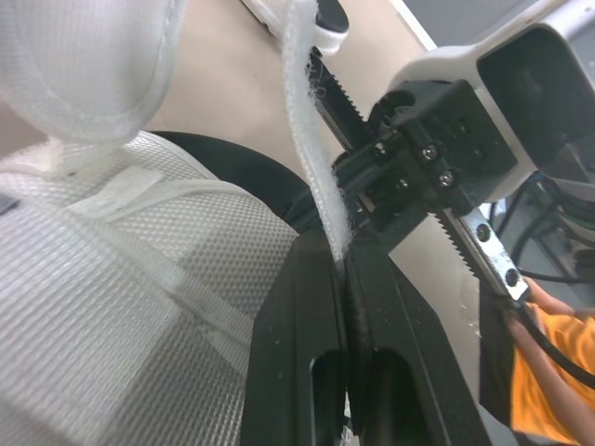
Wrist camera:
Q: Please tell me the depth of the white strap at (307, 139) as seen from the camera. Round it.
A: 8 cm
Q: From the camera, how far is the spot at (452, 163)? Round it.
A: 11 cm
